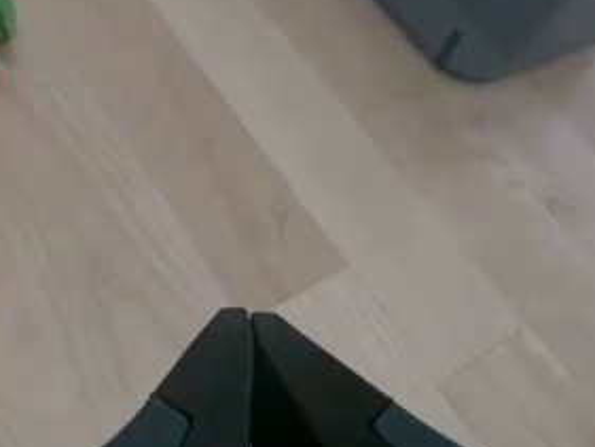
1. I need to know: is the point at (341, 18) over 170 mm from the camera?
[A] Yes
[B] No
[A] Yes
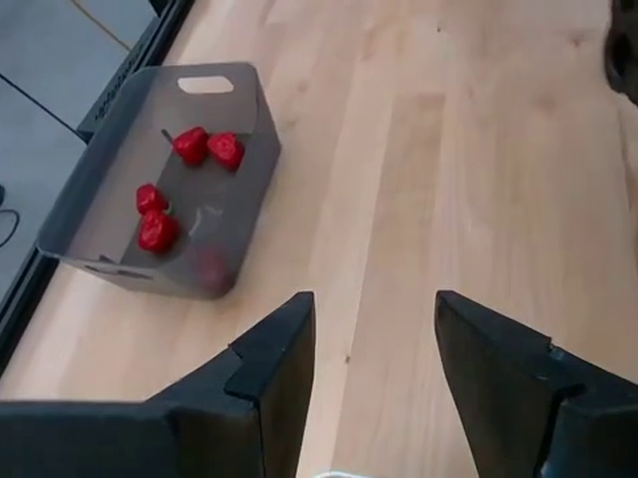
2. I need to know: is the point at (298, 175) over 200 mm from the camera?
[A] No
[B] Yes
[B] Yes
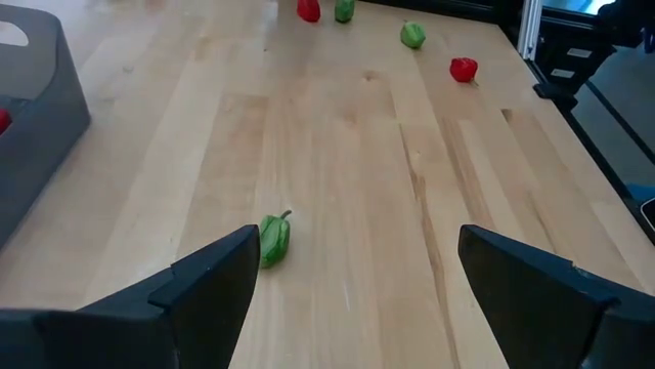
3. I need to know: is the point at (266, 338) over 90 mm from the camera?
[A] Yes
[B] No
[A] Yes
